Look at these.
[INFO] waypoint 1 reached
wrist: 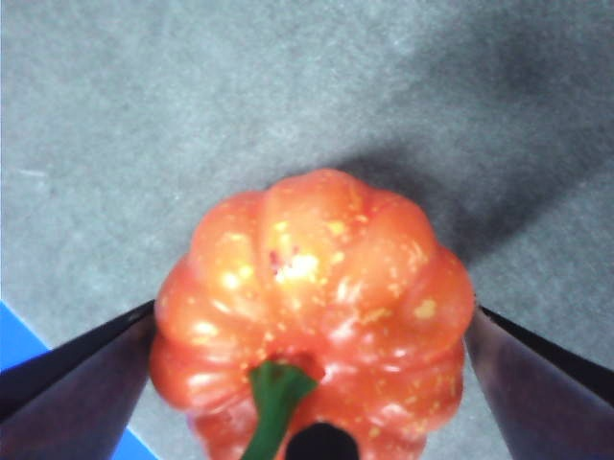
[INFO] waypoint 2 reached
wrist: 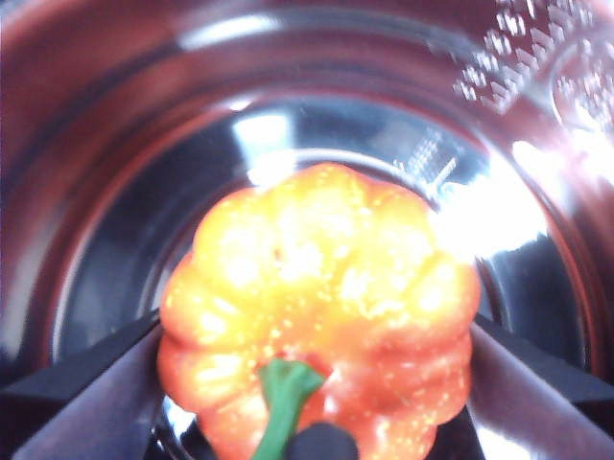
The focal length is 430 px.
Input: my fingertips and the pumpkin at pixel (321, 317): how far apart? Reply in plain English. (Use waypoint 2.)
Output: Straight-line range from the fingertips to the pumpkin at pixel (321, 317): 0.035 meters.
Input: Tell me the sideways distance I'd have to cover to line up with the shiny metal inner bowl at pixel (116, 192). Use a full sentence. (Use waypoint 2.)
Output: Measured left/right from the fingertips, the shiny metal inner bowl at pixel (116, 192) sits 0.071 meters to the left.
